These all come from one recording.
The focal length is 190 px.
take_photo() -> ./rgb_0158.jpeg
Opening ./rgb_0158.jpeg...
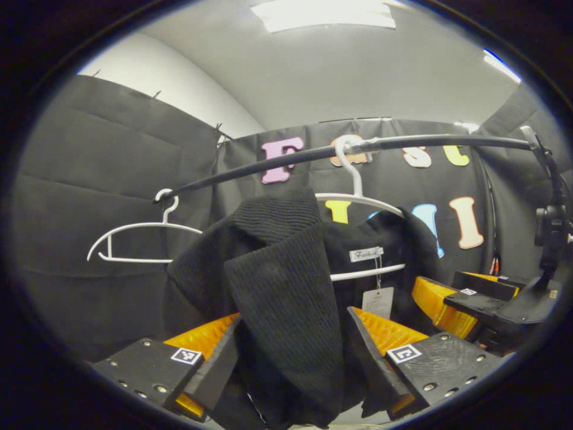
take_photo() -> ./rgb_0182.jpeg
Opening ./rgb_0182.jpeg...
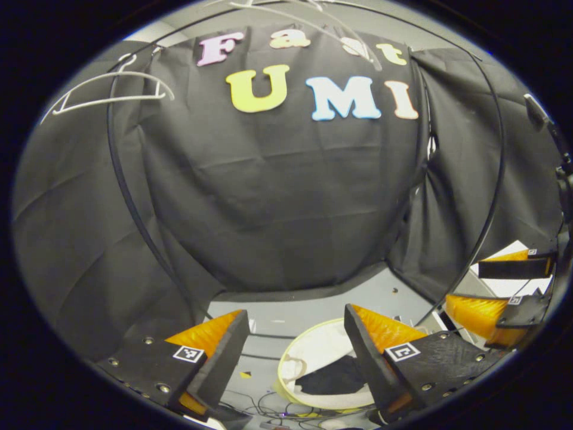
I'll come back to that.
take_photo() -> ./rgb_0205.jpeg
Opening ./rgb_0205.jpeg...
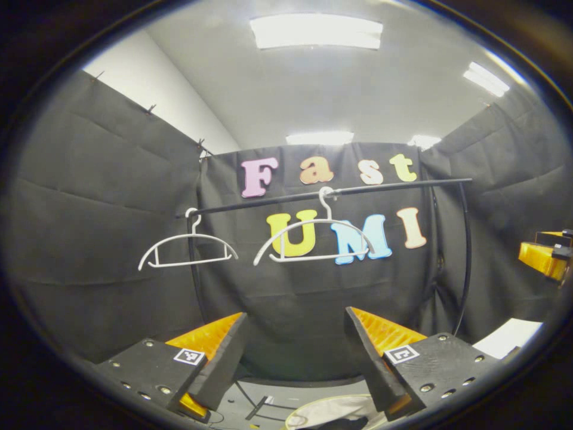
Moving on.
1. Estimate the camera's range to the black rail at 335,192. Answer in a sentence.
The black rail at 335,192 has a depth from the camera of 51.7 cm.
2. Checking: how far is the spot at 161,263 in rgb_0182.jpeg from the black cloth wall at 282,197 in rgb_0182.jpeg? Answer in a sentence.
The distance from the spot at 161,263 in rgb_0182.jpeg to the black cloth wall at 282,197 in rgb_0182.jpeg is 61.8 cm.
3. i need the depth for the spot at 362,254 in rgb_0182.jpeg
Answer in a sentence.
The distance between the lens and the spot at 362,254 in rgb_0182.jpeg is 100.2 cm.
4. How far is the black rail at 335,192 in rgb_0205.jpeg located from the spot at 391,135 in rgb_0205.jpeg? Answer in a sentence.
The real-world distance between the black rail at 335,192 in rgb_0205.jpeg and the spot at 391,135 in rgb_0205.jpeg is approximately 302.6 cm.
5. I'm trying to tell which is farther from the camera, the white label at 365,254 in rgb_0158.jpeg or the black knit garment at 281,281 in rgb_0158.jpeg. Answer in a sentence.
Between the white label at 365,254 in rgb_0158.jpeg and the black knit garment at 281,281 in rgb_0158.jpeg, the object deeper in the scene is the white label.
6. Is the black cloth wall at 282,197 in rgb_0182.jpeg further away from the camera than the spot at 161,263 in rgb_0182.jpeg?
Yes.
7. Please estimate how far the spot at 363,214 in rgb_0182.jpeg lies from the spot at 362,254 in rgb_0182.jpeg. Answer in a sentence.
The direct distance between the spot at 363,214 in rgb_0182.jpeg and the spot at 362,254 in rgb_0182.jpeg works out to 27.7 cm.
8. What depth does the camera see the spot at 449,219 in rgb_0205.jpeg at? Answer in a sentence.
The picture puts the spot at 449,219 in rgb_0205.jpeg at a depth of 90.8 cm.
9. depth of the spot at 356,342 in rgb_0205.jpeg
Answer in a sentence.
The distance between the lens and the spot at 356,342 in rgb_0205.jpeg is 10.2 cm.
